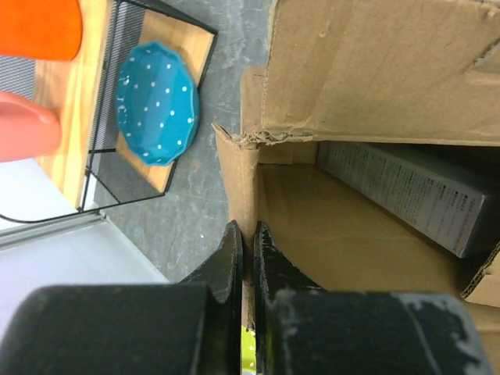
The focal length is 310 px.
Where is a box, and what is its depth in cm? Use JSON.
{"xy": [447, 201], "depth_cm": 18.6}
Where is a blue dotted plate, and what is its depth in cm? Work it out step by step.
Location: (157, 93)
Edges: (157, 41), (157, 165)
Apparent size = 165 - 41 = 124 px
Physical size: about 19.3 cm
Distance = focal length * physical size / apparent size = 310 * 19.3 / 124 = 48.2 cm
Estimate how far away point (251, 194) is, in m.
0.12
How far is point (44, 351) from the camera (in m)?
0.03
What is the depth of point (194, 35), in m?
0.45
